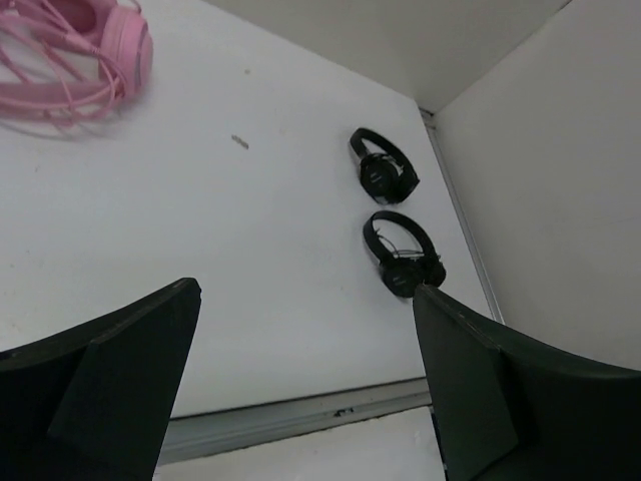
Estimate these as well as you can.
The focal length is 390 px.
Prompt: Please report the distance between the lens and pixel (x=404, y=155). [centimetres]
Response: 84.0 centimetres.

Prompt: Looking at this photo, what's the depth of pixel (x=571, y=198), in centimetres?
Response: 81.2 centimetres.

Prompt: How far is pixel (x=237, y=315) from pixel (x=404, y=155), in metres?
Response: 0.528 metres.

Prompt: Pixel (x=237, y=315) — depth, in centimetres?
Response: 48.9 centimetres.

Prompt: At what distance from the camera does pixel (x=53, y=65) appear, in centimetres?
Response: 47.4 centimetres.

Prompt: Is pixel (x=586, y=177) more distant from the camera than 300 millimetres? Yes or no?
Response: Yes.

